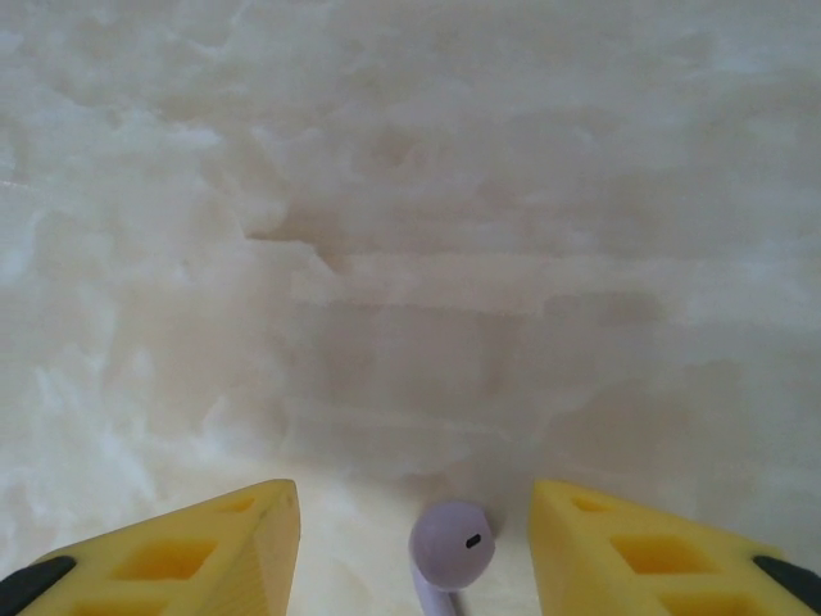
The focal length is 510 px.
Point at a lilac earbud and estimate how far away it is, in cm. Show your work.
Location: (452, 544)
Edge pixels: (412, 558), (490, 558)
Span in pixels = 490 - 412 = 78 px
Actual span ≈ 1.5 cm
Distance = focal length * actual span / span in pixels = 510 * 1.5 / 78 = 9.8 cm
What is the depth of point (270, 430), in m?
0.119
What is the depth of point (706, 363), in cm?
9.2
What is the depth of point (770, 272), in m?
0.090
